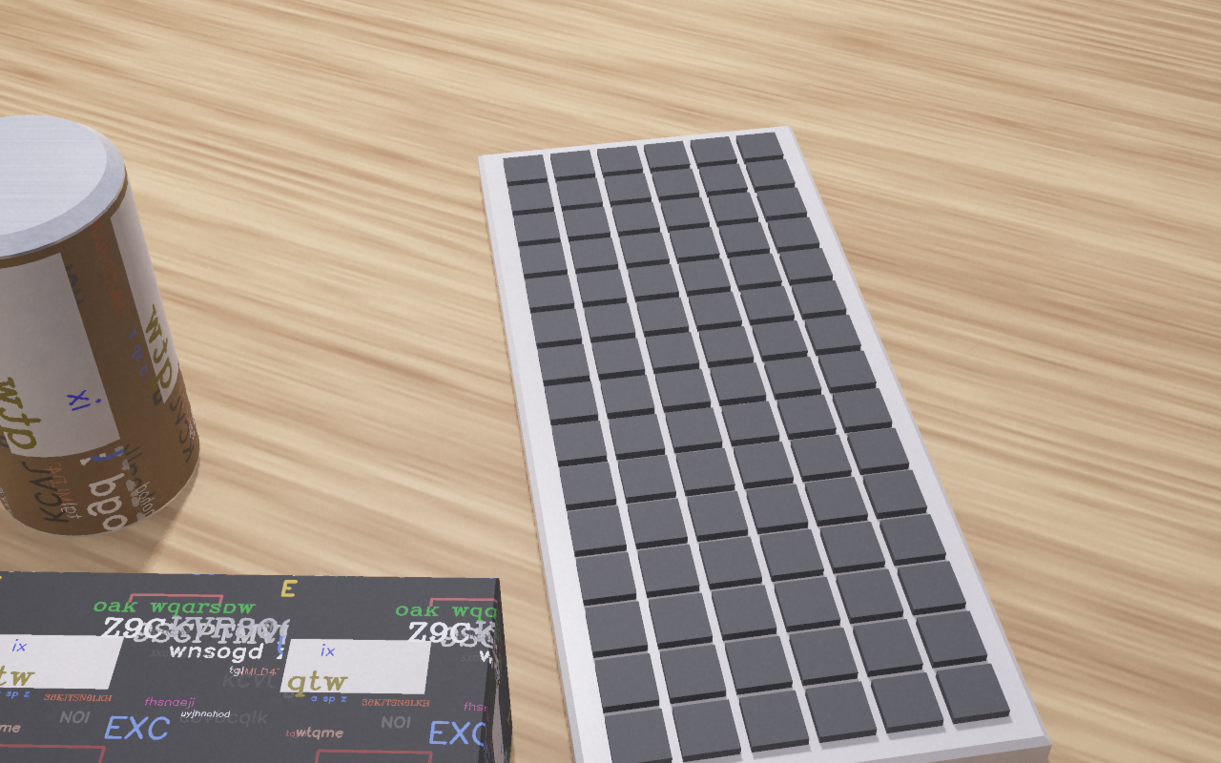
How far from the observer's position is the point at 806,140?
654mm

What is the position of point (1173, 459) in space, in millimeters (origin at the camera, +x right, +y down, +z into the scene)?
(189, 26, 520)

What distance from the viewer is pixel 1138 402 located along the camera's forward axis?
1.770 feet

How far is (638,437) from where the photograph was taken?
1.657 feet

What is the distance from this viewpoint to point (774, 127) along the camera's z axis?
2.090 ft

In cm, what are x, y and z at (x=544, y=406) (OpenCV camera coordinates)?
(-2.2, 0.8, 52.0)

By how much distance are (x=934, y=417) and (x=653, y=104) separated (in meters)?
0.214

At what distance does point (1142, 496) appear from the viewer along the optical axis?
0.508 meters

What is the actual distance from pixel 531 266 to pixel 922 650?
20.8cm

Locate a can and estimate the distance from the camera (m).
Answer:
[82, 340], 0.443 m

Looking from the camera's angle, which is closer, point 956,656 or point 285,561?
point 956,656

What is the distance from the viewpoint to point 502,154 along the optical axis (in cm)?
62.5

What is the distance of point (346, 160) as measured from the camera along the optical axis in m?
0.646

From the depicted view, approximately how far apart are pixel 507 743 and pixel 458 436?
0.432 ft

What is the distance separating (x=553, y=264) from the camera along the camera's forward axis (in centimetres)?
56.9

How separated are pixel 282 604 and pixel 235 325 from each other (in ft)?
0.669

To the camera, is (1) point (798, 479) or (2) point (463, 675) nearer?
(2) point (463, 675)

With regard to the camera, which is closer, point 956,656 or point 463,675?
point 463,675
